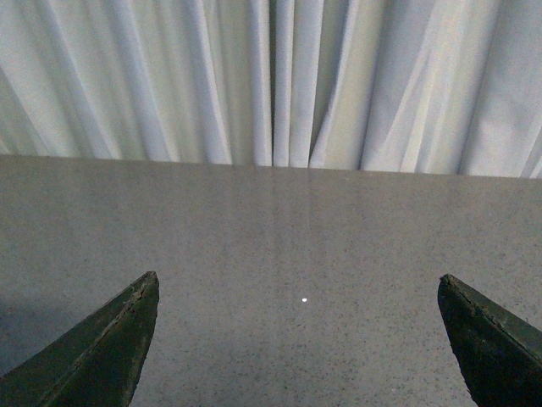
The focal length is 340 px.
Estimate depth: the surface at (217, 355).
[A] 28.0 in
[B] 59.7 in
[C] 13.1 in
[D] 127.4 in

C

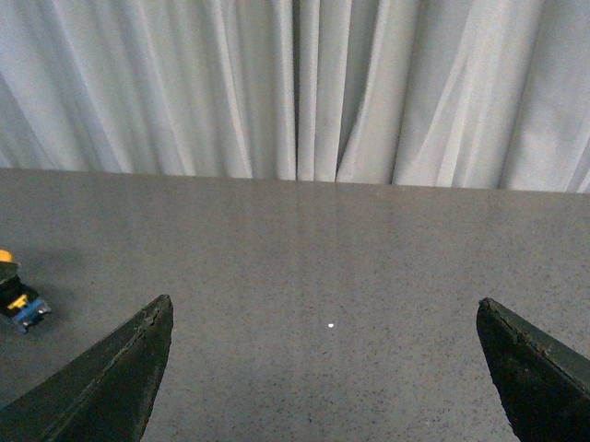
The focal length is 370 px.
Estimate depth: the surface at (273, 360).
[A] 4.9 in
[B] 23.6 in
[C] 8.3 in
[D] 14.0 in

D

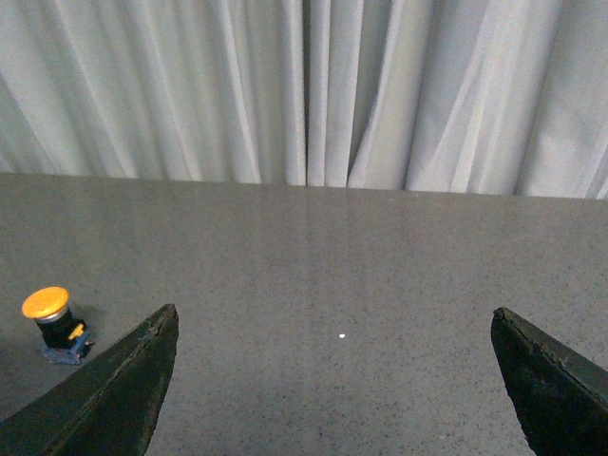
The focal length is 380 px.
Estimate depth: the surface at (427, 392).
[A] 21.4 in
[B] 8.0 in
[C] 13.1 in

C

